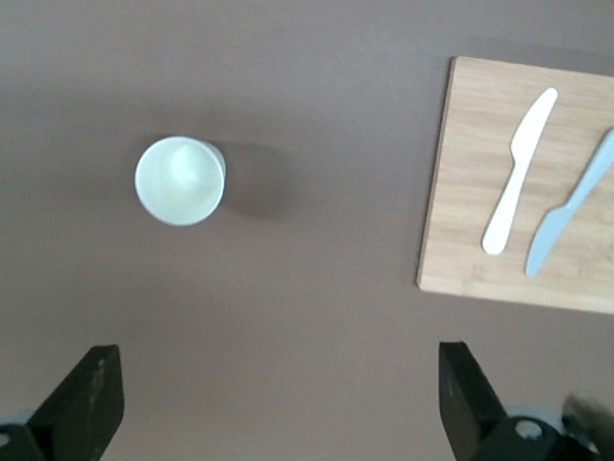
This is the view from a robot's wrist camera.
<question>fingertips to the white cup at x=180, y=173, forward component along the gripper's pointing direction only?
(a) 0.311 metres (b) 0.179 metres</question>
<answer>a</answer>
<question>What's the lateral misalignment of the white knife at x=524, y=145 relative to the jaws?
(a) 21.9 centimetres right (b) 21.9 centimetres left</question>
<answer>a</answer>
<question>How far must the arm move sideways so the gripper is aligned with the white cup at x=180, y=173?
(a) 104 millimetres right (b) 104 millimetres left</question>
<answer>b</answer>
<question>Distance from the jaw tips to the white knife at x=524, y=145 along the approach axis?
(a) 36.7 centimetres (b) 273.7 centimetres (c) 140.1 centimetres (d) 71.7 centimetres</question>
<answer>a</answer>
